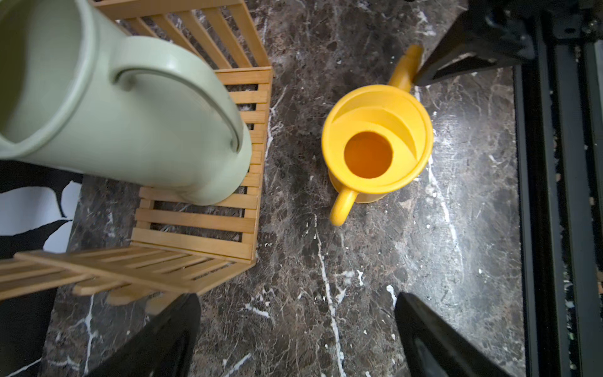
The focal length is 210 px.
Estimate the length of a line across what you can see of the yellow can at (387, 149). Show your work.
Real span ≈ 8.8 cm
Edges: (346, 94), (411, 181)
Span in the image = √((411 − 346)² + (181 − 94)²) = 109 px
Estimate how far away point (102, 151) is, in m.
0.151
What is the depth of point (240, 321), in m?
0.306
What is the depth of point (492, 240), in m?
0.258
